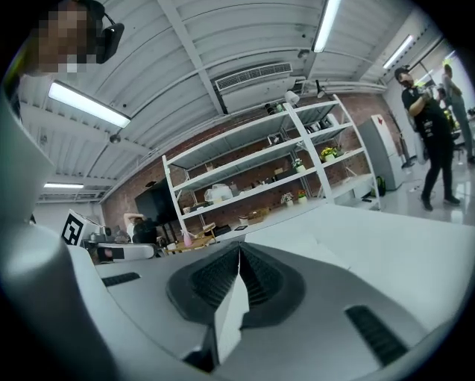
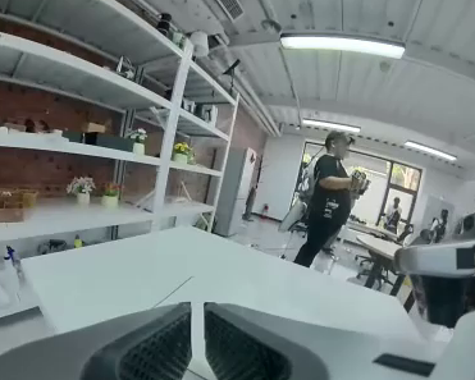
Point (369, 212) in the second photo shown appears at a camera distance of 15.6 feet.
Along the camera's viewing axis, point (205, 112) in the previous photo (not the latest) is 6.8 feet out.
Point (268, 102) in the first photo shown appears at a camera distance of 6.0 feet.
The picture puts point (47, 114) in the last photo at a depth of 3.1 feet.
